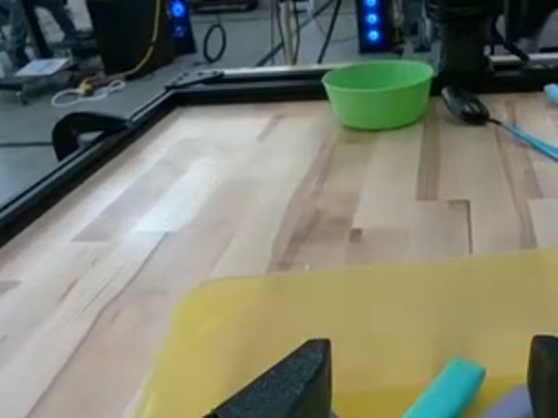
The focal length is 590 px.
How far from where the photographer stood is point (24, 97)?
461.1 centimetres

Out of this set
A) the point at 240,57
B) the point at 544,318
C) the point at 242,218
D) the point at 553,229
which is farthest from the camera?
the point at 240,57

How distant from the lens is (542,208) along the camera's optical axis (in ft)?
1.381

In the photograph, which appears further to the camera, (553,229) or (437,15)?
(437,15)

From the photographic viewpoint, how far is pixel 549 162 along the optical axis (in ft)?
1.609

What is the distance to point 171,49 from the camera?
15.999 feet

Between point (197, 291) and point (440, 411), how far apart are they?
0.386 feet

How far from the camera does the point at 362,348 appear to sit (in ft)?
0.887

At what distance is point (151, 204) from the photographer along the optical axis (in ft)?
1.760

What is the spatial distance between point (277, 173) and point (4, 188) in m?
2.937

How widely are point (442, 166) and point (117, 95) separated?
406.6 centimetres

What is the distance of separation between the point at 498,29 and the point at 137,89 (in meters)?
3.968

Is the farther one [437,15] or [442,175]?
[437,15]

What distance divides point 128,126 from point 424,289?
0.505 m

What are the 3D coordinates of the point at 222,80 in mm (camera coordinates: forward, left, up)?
(827, 71, 169)

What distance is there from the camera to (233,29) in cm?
543.6

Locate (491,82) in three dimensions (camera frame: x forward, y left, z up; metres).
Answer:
(0.684, -0.254, 0.151)

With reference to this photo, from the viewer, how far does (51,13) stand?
4.729 metres

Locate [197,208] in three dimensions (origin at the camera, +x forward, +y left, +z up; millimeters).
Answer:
(515, 66, 0)

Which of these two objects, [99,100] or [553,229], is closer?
[553,229]

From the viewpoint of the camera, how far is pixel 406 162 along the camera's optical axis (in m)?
0.537

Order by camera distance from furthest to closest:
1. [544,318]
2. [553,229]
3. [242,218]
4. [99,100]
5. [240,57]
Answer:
1. [240,57]
2. [99,100]
3. [242,218]
4. [553,229]
5. [544,318]

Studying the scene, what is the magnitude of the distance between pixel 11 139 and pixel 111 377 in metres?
3.833
